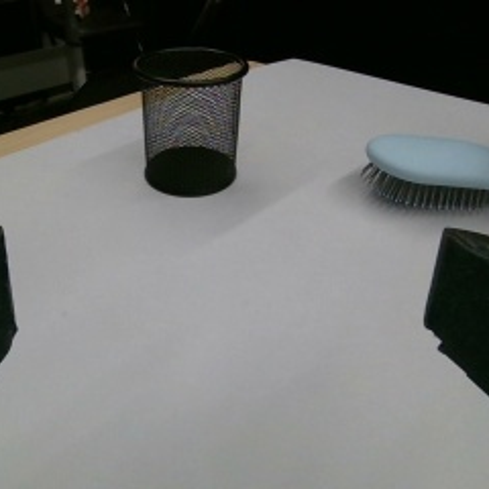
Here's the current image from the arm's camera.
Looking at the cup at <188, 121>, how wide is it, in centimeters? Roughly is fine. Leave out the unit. 7
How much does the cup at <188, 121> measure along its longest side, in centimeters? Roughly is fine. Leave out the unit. 13
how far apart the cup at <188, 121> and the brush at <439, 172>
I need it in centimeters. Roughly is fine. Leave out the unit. 20
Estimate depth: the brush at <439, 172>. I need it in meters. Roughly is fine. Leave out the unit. 0.34
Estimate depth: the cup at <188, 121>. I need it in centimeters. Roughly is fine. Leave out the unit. 33
